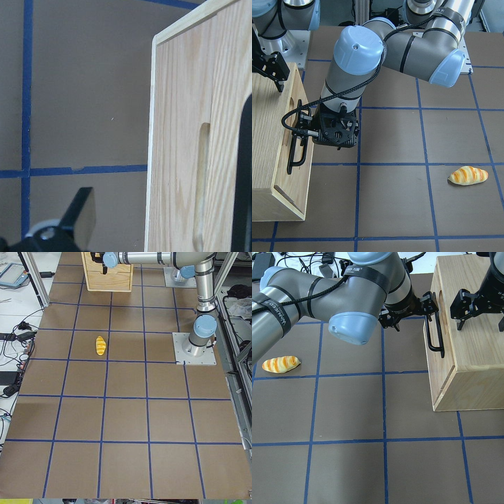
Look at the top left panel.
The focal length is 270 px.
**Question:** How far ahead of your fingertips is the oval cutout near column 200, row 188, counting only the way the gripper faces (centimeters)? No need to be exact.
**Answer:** 8

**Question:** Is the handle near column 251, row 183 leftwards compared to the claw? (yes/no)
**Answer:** No.

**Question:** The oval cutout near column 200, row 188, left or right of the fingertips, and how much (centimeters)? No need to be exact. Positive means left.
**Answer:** -3

